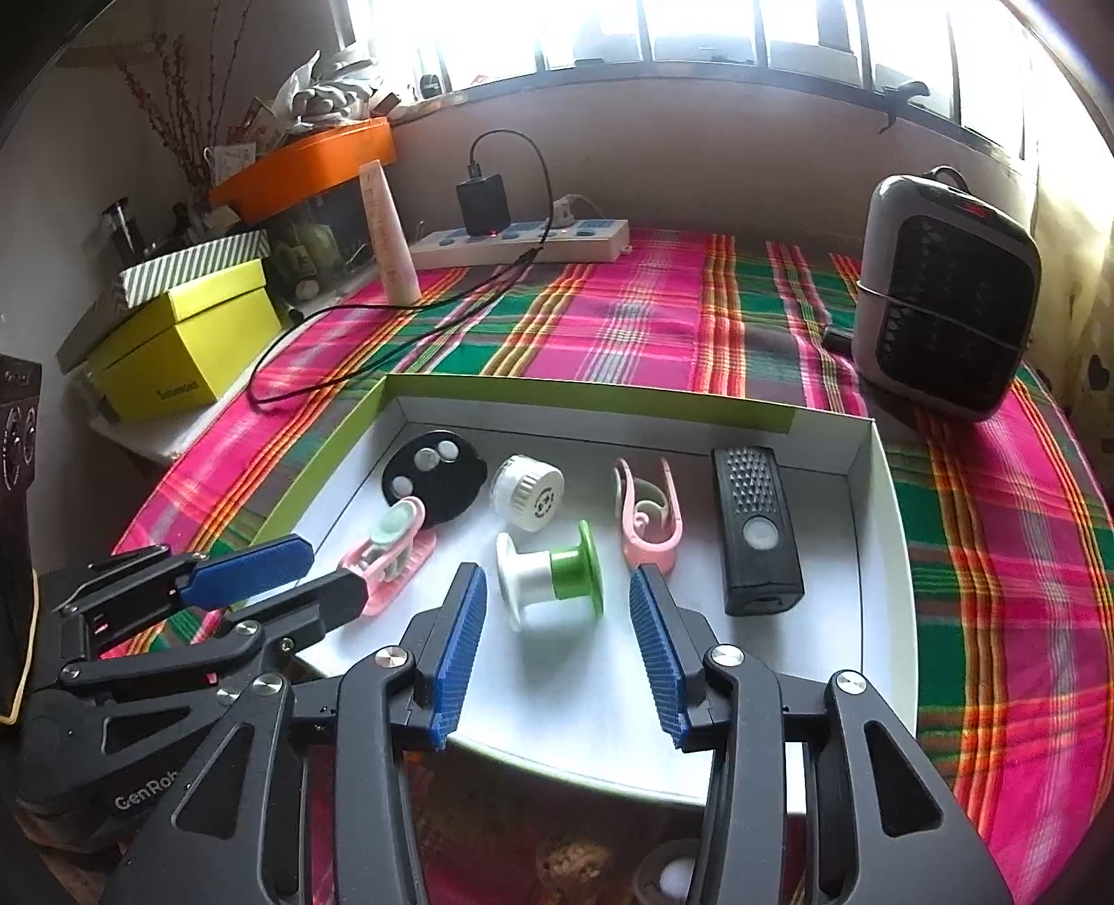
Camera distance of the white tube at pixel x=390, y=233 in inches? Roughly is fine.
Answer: Around 13 inches.
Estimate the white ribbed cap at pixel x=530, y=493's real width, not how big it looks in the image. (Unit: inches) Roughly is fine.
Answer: Around 1 inch.
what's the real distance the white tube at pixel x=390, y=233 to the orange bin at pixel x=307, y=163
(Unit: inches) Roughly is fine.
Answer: Around 8 inches.
